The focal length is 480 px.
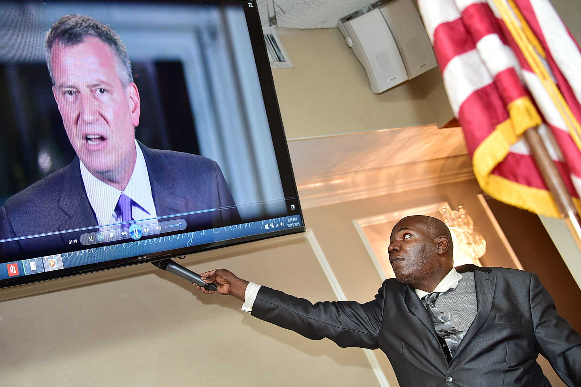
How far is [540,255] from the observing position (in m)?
4.09

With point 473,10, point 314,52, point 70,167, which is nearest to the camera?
point 473,10

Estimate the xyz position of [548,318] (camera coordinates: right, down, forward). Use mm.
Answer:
(937, 453, 1761)

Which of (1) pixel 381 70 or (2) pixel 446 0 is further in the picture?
(1) pixel 381 70

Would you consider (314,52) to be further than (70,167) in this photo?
Yes

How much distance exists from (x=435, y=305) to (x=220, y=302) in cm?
99

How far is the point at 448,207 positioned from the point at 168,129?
2336 mm

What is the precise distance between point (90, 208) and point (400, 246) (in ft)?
3.91

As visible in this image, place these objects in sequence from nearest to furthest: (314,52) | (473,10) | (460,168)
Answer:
(473,10) → (314,52) → (460,168)

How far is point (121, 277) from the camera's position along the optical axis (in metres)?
2.15

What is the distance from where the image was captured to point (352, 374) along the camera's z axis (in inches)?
98.1

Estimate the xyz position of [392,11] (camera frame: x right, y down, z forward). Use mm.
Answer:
(567, -1008, 2688)

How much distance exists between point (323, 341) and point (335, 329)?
0.57 metres

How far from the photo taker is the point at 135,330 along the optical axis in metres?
2.09

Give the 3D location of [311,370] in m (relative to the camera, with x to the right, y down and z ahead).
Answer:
(0.10, 0.87, 2.38)

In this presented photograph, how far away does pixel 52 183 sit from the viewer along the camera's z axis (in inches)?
66.2

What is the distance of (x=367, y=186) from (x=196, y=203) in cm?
166

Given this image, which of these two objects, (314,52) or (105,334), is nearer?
(105,334)

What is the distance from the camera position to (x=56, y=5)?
181 centimetres

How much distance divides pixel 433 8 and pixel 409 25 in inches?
59.0

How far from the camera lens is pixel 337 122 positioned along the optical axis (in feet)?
8.46

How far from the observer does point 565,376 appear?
1.67m

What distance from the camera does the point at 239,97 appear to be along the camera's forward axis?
208cm
